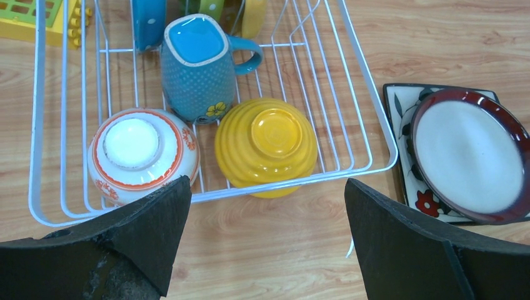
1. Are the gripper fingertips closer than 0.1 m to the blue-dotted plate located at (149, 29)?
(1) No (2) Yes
(1)
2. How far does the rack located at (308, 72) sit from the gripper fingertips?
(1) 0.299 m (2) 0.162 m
(1)
